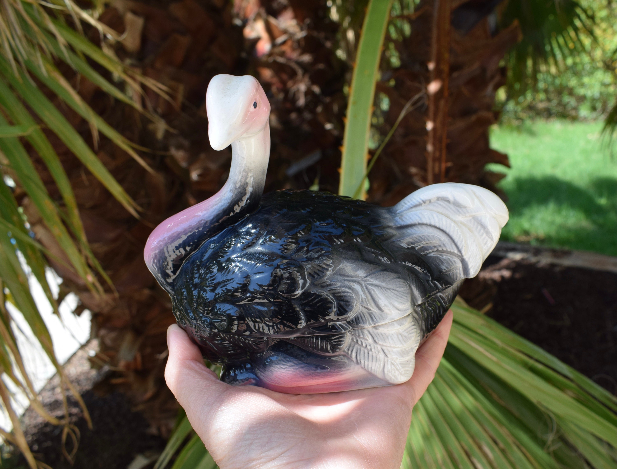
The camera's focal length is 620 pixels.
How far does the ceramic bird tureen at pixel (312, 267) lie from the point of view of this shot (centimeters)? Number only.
27.9
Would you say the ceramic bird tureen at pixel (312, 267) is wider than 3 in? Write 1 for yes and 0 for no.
1
